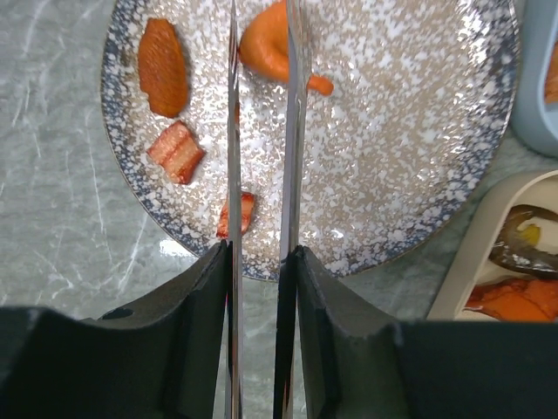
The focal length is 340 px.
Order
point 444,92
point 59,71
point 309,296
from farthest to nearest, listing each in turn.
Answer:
point 59,71 → point 444,92 → point 309,296

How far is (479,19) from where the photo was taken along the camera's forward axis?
0.21 m

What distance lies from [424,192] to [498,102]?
71mm

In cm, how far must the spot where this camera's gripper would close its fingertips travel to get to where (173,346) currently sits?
8.3

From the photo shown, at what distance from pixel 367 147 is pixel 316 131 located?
3.7 cm

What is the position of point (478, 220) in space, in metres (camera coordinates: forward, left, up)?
(0.230, -0.136, -0.006)

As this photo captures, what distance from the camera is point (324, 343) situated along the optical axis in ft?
0.21

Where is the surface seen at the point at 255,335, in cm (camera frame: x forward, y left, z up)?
(27.5, 1.8, -10.0)

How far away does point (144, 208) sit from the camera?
0.814ft

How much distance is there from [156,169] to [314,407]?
0.21 m

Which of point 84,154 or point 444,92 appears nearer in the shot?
point 444,92

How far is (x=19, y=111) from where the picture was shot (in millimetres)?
276

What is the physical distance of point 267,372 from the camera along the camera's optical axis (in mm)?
278

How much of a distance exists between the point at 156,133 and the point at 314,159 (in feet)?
0.39

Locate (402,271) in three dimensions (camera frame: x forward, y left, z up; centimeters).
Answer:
(25.3, -9.3, -4.5)

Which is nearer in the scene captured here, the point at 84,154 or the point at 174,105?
the point at 174,105

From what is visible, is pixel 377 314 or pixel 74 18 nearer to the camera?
pixel 377 314

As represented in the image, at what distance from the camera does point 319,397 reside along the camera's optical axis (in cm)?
7.3

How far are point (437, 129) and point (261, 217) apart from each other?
5.35 inches

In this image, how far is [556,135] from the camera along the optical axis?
19.0 cm

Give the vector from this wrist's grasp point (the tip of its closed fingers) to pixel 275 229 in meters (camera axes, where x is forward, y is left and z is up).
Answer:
(0.103, -0.004, 0.005)

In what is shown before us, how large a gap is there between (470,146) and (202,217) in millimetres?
191

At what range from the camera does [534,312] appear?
0.21 metres

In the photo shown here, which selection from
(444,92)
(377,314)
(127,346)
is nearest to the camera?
(127,346)

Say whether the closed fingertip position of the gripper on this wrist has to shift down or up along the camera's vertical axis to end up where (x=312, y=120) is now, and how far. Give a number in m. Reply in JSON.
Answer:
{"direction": "up", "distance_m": 0.081}

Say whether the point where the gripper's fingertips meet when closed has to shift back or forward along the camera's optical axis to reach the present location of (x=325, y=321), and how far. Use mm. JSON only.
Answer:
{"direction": "back", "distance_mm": 79}

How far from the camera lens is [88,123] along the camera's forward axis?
0.884 ft
